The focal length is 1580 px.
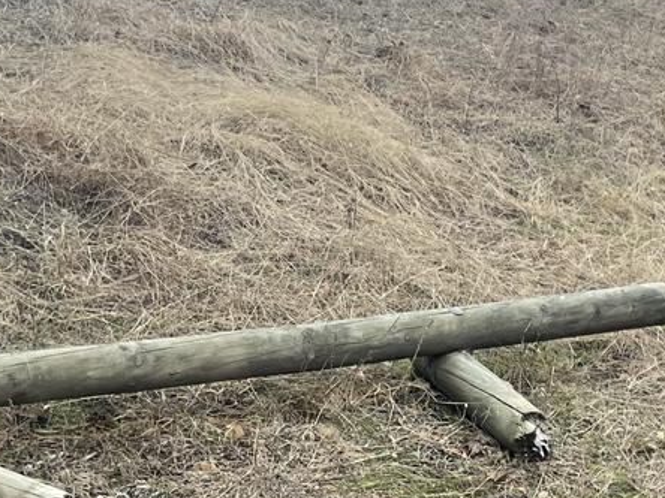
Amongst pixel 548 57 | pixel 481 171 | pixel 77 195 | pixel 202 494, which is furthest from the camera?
pixel 548 57

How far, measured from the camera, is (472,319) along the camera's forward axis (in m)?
5.87

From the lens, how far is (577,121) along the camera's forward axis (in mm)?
10313

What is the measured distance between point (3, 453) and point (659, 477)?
2182 mm

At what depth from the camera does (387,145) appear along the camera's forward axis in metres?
8.65

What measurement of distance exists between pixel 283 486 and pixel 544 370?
1.52 metres

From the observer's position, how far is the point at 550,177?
8949 millimetres

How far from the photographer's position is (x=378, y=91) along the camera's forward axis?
1015cm

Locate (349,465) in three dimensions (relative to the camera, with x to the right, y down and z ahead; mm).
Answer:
(59, 729, 5277)

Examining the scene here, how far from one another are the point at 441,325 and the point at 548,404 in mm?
525

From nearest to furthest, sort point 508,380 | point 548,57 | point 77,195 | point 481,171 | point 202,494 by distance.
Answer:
point 202,494
point 508,380
point 77,195
point 481,171
point 548,57

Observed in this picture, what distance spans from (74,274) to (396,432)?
5.74ft

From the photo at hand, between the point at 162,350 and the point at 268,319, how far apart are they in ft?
3.88

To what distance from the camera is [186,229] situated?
7253 millimetres

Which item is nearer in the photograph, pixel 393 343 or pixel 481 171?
pixel 393 343

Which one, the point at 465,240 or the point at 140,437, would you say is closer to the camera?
the point at 140,437

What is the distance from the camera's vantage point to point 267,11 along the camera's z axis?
11.9 metres

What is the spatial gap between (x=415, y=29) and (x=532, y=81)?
1.53 m

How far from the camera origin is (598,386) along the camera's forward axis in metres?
6.12

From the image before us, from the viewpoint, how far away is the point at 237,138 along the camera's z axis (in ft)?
27.4

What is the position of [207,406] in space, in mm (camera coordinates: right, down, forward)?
(-443, 561, 5643)

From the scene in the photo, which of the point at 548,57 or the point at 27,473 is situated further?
the point at 548,57

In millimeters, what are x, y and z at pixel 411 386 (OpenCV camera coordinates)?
(296, 518, 5897)
